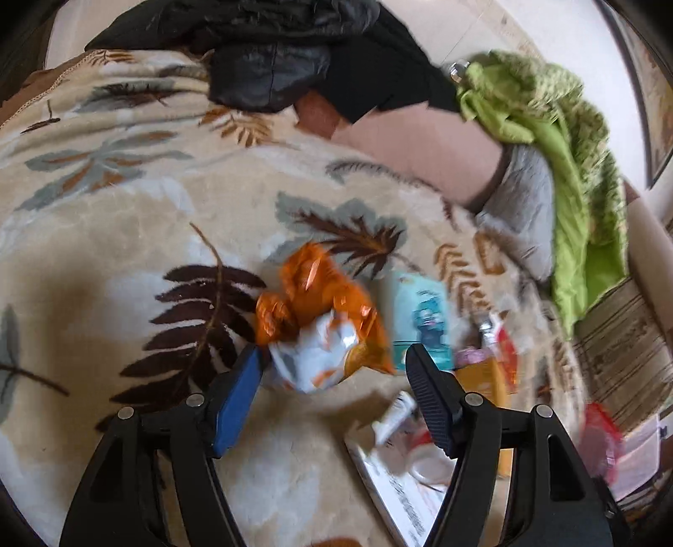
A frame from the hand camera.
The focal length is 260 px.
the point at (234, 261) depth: 159 mm
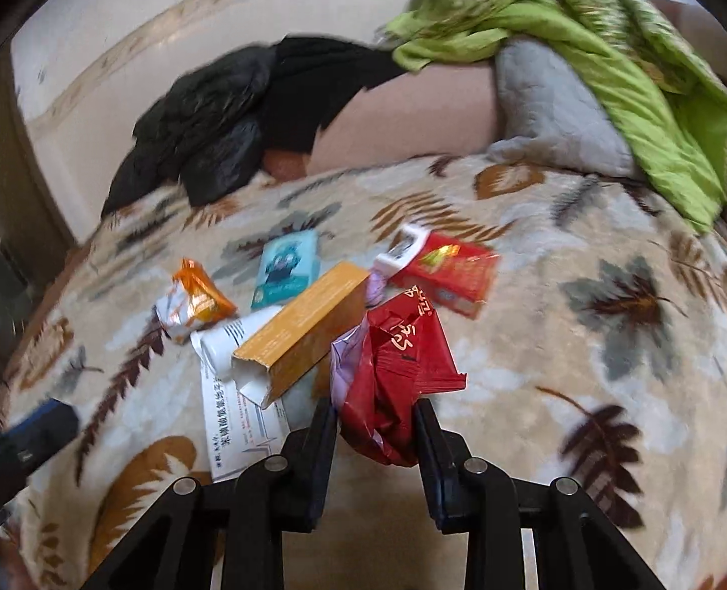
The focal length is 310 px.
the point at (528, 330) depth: 193 mm
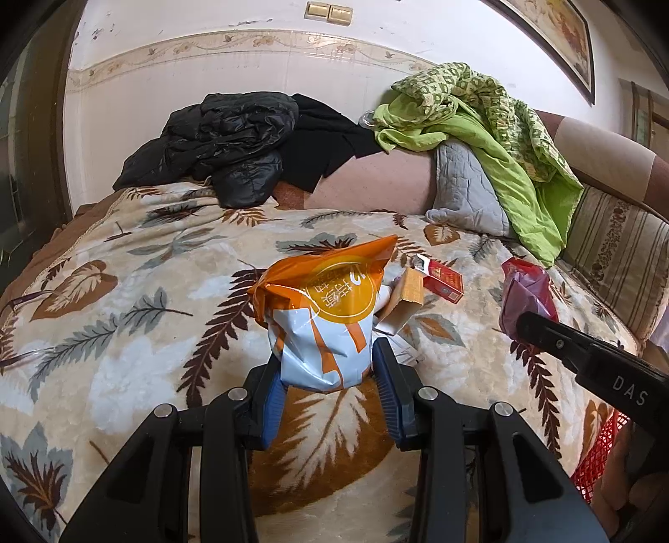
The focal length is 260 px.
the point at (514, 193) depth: 605 mm
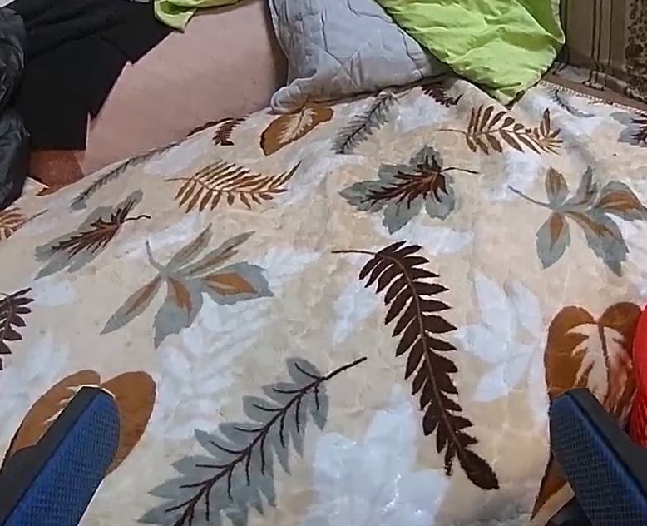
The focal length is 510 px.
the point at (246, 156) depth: 667 mm
